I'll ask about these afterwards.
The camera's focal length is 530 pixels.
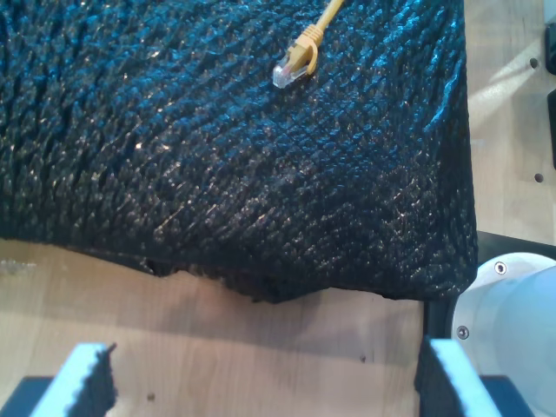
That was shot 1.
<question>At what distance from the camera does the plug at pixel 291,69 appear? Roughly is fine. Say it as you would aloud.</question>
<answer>Twenty-seven centimetres.</answer>
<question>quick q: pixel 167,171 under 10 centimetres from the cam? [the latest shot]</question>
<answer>Nope.</answer>
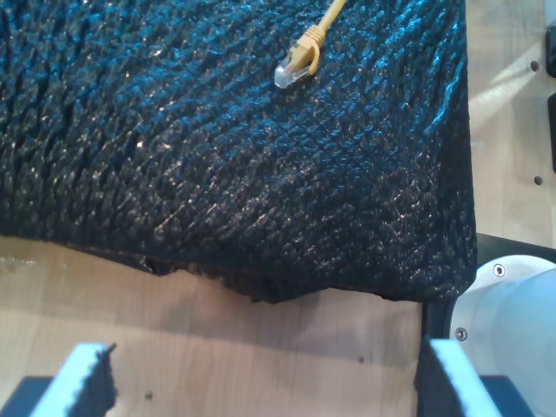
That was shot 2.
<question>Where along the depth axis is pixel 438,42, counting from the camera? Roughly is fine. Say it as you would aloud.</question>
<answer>Thirty-two centimetres.</answer>
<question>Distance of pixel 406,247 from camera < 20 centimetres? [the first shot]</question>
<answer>Nope.</answer>
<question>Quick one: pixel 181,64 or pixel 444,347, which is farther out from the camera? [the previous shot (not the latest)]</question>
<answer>Pixel 181,64.</answer>
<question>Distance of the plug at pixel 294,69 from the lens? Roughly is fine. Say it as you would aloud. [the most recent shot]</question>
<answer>Twenty-seven centimetres.</answer>
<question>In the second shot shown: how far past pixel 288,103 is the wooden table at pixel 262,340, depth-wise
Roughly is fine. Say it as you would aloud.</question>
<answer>Six centimetres.</answer>
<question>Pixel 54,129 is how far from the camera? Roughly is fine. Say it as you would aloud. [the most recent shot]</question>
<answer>Twenty-four centimetres.</answer>
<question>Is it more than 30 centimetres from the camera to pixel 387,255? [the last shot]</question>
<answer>Nope.</answer>
